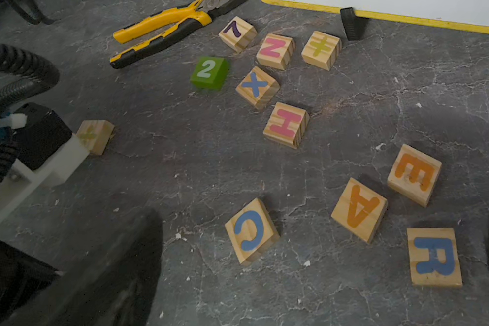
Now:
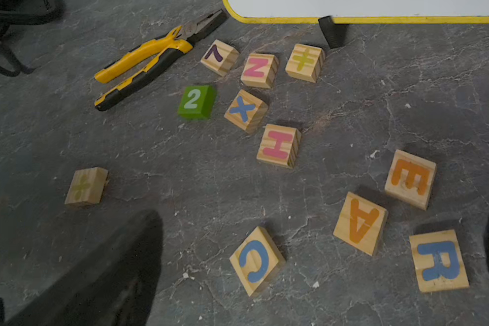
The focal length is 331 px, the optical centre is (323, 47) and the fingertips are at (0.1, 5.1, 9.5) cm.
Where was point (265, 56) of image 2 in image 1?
[282, 38]
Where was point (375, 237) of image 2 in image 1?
[372, 225]
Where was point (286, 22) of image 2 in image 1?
[308, 9]
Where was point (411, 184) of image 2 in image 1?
[415, 179]
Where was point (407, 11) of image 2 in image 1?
[429, 14]
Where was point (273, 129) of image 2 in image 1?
[282, 108]
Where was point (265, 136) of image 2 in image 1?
[274, 113]
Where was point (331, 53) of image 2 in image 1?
[348, 45]
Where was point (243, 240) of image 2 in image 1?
[240, 209]
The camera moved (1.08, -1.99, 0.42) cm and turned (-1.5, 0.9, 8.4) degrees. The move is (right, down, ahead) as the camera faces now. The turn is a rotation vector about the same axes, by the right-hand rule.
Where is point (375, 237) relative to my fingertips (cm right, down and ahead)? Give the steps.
Match in image 1: (372, 225)
Lens distortion: small
Without the rotation = (372, 225) rotated by (1.5, -0.9, -8.4) degrees = (391, 205)
Parallax in y = 205 − 237 = -32 px
Pixels from centre = 205 − 47 = 158 px
Depth = (focal length × move down − pixels from centre × move ahead) ÷ parallax = (331 × (-1.99) − 158 × 0.42) ÷ (-32) = (-658.69 − 66.36) ÷ (-32) = -725.05 ÷ (-32) = 22.7 cm
Right of the camera ≈ 3.6 cm
Down from the camera ≈ 12.2 cm
From the fingertips = (right, down, depth) − fingertips = (3.6, 12.2, 22.7) − (0.1, 5.1, 9.5) = (3.5, 7.1, 13.2) cm
Would the fingertips close on that exact spot? no
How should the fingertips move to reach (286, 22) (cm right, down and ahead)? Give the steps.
Match in image 1: (308, 9)
Lens distortion: small
Without the rotation = (308, 9) rotated by (1.5, -0.9, -8.4) degrees = (297, 3)
Parallax in y = 3 − 22 = -19 px
Pixels from centre = 3 − 47 = -44 px
Depth = (focal length × move down − pixels from centre × move ahead) ÷ parallax = (331 × (-1.99) − (-44) × 0.42) ÷ (-19) = (-658.69 − (-18.48)) ÷ (-19) = -640.21 ÷ (-19) = 33.7 cm
Right of the camera = (x − centre x) × depth ÷ focal length = (286 − 323) × 33.7 ÷ 331 = -3.8 cm
Down from the camera = (y − centre y) × depth ÷ focal length = (22 − 47) × 33.7 ÷ 331 = -2.5 cm
From the fingertips = (right, down, depth) − fingertips = (-3.8, -2.5, 33.7) − (0.1, 5.1, 9.5) = (-3.9, -7.6, 24.2) cm
Would the fingertips close on that exact spot? no
